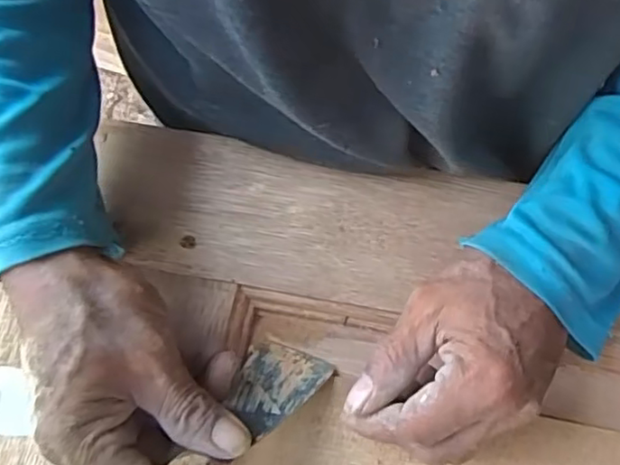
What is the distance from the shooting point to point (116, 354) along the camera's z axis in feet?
0.981

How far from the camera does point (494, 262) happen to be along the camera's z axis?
306 mm

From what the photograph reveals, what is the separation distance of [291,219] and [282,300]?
49 millimetres

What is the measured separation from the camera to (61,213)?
0.318m

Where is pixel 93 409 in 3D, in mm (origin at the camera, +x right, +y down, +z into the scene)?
(-95, 79, 296)

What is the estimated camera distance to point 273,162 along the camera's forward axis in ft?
1.333

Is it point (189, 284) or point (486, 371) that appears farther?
point (189, 284)

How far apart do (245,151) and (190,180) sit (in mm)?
39

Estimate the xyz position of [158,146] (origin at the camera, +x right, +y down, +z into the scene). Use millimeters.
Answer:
(-96, -55, 424)

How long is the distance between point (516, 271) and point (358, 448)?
0.443 ft

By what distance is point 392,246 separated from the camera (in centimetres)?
37.9

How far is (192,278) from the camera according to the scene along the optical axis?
0.391 m

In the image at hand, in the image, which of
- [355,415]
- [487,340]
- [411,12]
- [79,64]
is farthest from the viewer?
[79,64]

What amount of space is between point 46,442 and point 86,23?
0.225 meters

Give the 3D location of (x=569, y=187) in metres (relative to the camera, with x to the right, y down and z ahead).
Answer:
(0.130, -0.023, 0.304)

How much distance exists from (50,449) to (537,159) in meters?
0.292

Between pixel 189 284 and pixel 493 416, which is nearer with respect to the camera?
pixel 493 416

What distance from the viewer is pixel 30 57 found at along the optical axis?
33.0 cm

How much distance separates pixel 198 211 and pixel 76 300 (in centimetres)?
11.9

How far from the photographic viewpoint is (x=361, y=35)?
10.82 inches

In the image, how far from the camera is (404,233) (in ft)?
1.246

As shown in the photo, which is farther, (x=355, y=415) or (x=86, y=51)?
(x=86, y=51)

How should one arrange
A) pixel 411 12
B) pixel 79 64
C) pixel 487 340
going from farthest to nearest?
pixel 79 64
pixel 487 340
pixel 411 12
